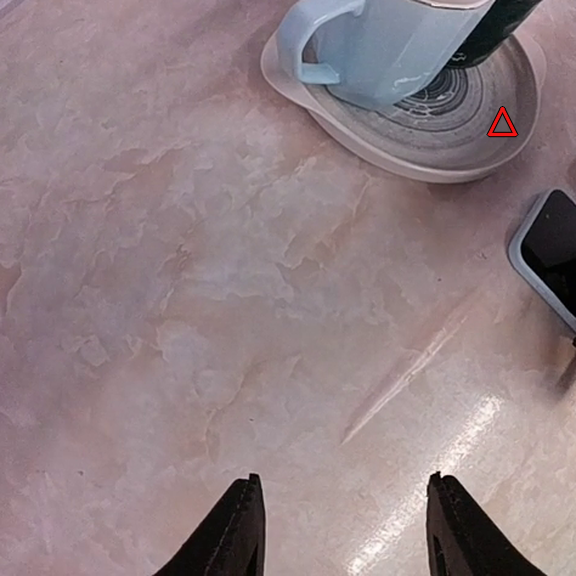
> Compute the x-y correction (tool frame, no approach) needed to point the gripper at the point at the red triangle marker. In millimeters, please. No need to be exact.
Right by 117 mm, then up by 71 mm
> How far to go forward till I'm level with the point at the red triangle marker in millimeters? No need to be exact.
About 239 mm
